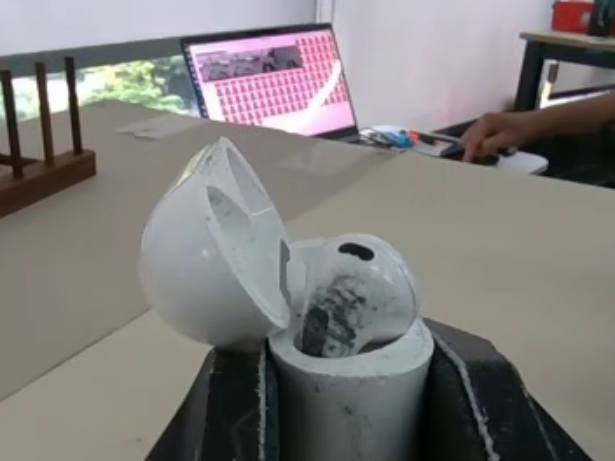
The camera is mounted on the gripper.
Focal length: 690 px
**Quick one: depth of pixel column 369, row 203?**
Its depth is about 52.9 centimeters.

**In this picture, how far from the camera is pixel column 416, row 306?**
8.9 centimeters.

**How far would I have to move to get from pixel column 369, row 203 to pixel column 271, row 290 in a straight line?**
44.8 centimeters or so.

